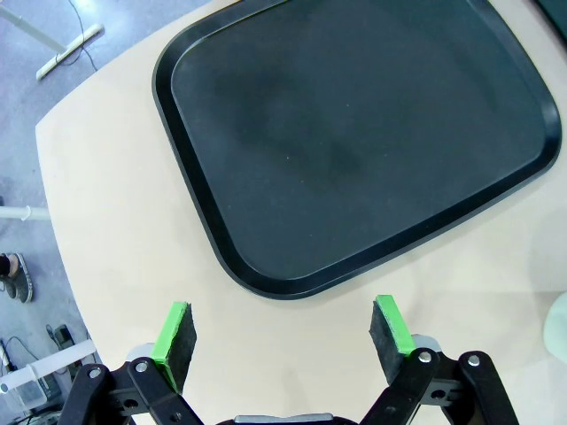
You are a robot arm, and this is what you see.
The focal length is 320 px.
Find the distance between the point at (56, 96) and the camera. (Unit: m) 1.319 metres
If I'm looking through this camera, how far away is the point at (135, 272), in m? 0.268 metres
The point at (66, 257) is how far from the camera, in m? 0.280 metres
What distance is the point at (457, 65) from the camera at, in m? 0.237 metres
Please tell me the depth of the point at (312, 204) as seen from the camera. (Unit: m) 0.248 metres
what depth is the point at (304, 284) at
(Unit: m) 0.242 metres
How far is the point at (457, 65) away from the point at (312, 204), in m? 0.186 metres
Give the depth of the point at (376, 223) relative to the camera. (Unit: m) 0.242 metres
